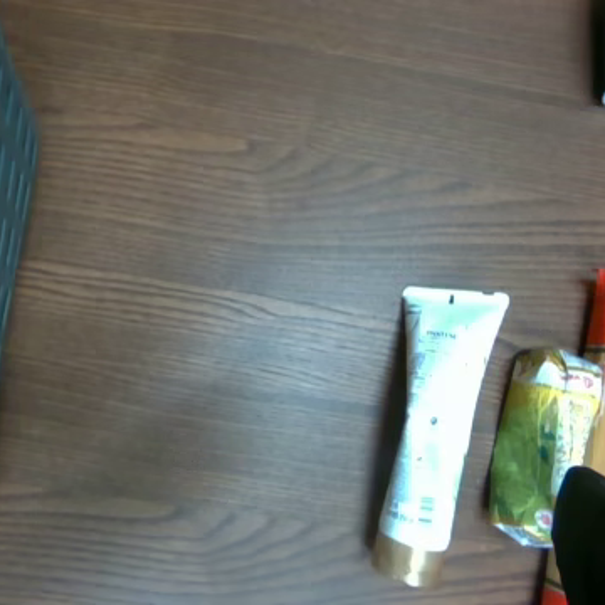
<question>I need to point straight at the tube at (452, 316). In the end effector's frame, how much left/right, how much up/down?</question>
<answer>0.140 m to the right, 0.111 m down.</answer>
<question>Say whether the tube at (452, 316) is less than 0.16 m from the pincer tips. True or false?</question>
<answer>False.</answer>
